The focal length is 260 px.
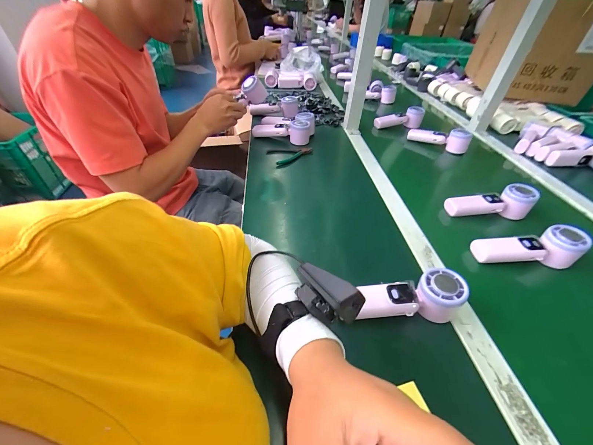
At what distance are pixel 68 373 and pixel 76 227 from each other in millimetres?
82

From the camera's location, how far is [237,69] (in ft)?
4.63

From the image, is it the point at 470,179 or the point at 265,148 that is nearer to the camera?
the point at 265,148

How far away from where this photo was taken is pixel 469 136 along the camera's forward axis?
708 mm

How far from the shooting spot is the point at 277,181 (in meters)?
0.60

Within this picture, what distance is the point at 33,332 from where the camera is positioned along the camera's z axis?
13.2 cm

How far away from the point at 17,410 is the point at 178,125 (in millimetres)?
897

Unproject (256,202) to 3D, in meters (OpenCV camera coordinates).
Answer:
(-0.085, -0.043, 0.541)

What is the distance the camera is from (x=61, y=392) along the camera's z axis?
129 mm

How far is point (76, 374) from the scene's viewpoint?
0.443ft

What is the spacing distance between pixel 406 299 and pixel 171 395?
11.20 inches

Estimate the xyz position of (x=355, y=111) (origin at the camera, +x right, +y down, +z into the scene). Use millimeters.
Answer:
(192, -362, 836)

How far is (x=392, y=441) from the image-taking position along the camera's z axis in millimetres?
123

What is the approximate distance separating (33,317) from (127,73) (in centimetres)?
59.4

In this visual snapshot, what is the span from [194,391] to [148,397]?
0.03 m

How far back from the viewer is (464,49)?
76.92 inches

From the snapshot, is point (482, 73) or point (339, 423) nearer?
point (339, 423)

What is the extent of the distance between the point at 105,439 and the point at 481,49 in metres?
1.51

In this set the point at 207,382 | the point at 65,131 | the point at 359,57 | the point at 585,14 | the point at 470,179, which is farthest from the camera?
the point at 470,179

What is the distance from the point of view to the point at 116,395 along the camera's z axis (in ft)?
0.47

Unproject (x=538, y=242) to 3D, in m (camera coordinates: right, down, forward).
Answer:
(0.413, 0.034, 0.437)

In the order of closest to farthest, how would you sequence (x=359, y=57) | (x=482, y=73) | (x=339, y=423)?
1. (x=339, y=423)
2. (x=359, y=57)
3. (x=482, y=73)

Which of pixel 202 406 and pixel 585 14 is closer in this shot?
pixel 202 406
